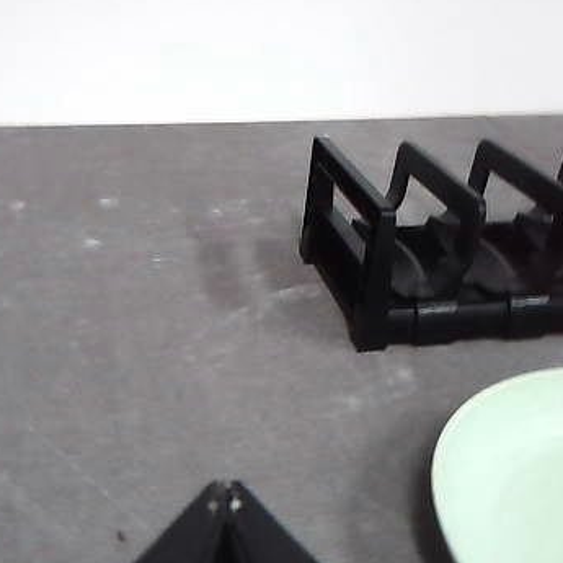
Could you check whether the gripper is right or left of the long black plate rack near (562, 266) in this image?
Left

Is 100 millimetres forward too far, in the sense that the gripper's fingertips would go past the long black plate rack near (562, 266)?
Nope

